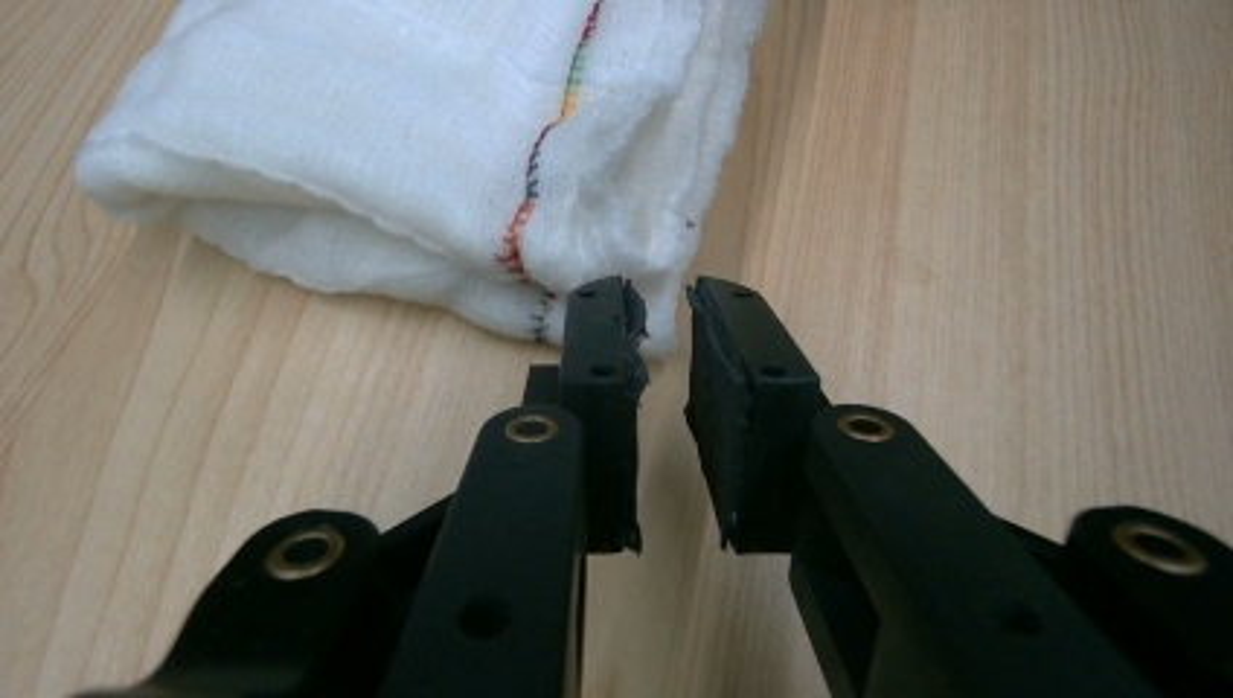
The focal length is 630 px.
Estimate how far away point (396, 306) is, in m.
0.14
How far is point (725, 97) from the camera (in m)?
0.14
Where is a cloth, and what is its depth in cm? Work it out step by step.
Pixel: (446, 152)
Edge pixels: (106, 114), (716, 176)
Apparent size = √((716 − 106)² + (176 − 114)²) = 613 px
Actual size ≈ 12.5 cm
Distance from the camera = focal length × actual size ÷ apparent size = 630 × 12.5 ÷ 613 = 12.8 cm
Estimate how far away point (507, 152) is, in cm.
12.4
